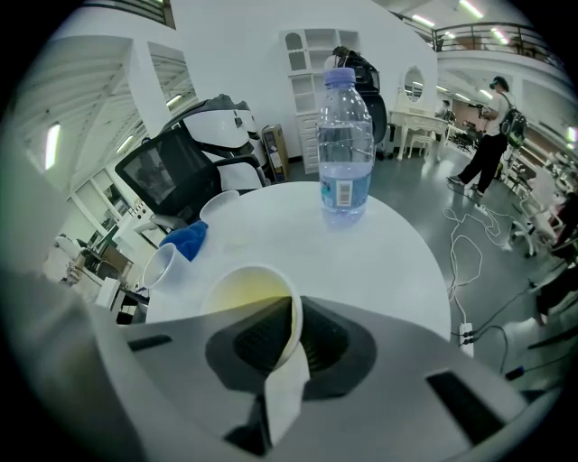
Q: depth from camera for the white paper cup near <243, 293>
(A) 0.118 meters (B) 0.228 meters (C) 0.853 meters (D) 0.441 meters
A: A
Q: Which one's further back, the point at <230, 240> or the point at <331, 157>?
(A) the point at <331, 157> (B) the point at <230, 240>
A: B
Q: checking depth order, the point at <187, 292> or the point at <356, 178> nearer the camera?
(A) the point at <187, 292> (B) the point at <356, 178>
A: B
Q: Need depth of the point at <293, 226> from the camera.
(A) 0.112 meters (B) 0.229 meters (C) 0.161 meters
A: B
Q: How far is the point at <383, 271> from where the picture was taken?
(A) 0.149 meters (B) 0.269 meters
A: A
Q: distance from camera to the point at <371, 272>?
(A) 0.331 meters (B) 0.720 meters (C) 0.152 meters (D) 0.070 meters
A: C
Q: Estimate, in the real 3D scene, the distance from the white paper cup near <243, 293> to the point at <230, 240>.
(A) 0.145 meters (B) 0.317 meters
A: A
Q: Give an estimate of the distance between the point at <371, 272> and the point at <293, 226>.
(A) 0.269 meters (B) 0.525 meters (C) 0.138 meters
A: C
